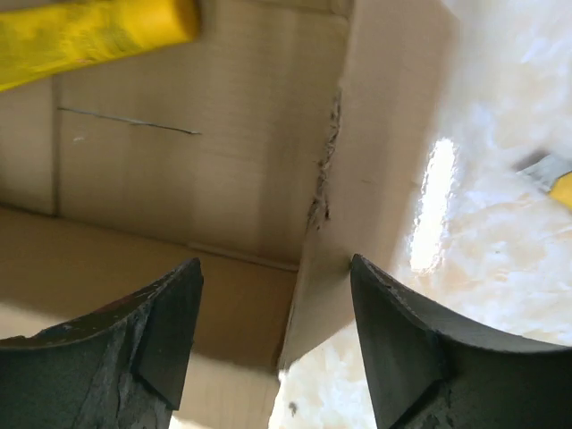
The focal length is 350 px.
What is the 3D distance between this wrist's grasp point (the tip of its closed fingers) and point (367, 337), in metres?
0.047

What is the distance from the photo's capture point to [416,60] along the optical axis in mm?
162

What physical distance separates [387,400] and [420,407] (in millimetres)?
25

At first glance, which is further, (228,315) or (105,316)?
(228,315)

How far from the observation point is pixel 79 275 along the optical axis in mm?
178

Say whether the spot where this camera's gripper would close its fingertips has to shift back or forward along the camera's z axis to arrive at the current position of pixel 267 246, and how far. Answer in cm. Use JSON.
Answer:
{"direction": "forward", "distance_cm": 8.6}

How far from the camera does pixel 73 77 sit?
0.738ft

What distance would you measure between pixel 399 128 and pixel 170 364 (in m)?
0.140

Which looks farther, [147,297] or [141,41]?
[141,41]

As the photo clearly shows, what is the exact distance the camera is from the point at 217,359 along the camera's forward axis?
0.449 feet

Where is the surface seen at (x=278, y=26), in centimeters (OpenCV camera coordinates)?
(-0.4, -10.9, 19.8)

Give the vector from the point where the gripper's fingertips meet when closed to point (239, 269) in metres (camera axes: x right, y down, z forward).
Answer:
(-0.026, 0.013, 0.074)

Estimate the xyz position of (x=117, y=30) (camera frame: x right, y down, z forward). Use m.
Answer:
(-0.091, -0.101, 0.188)

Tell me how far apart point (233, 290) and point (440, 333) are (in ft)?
0.431

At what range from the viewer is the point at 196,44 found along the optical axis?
8.21 inches

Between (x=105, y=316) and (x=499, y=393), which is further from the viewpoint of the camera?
(x=105, y=316)

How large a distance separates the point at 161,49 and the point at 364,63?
144mm

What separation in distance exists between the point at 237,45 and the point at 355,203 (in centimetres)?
12.5

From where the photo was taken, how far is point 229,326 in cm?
15.6

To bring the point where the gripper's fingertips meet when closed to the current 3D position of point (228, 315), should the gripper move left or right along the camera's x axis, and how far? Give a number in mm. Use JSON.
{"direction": "left", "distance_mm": 23}

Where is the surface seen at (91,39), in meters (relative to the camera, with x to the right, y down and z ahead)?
(-0.108, -0.099, 0.192)

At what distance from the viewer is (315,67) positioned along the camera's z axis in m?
0.202

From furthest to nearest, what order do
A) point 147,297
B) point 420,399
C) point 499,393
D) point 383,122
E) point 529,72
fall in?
point 529,72 → point 383,122 → point 147,297 → point 420,399 → point 499,393

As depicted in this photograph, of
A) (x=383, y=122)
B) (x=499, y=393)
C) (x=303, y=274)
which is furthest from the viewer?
(x=383, y=122)

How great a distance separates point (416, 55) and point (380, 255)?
4.13 inches

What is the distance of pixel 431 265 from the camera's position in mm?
227

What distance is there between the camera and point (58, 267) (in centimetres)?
18.3
